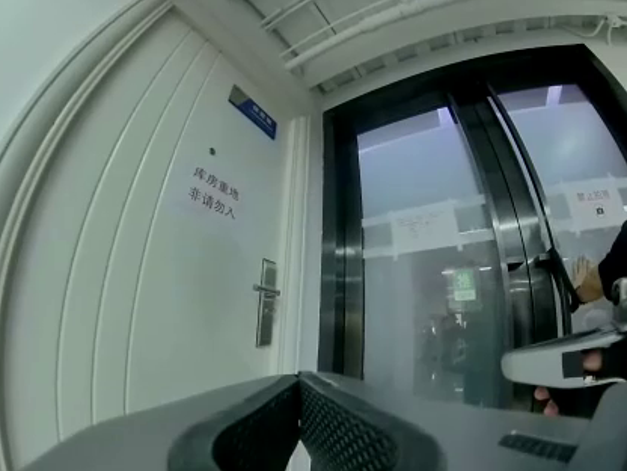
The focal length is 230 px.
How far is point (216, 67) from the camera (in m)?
0.746
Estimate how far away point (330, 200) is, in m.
1.270
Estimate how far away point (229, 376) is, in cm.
68.5
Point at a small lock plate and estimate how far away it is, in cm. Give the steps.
Pixel: (266, 304)
Edge pixels: (265, 258), (269, 344)
Size in the image = sqrt((269 - 265)^2 + (344 - 258)^2) = 86 px
Actual size: about 33.2 cm
Depth = focal length * actual size / size in the image = 230 * 33.2 / 86 = 88.8 cm
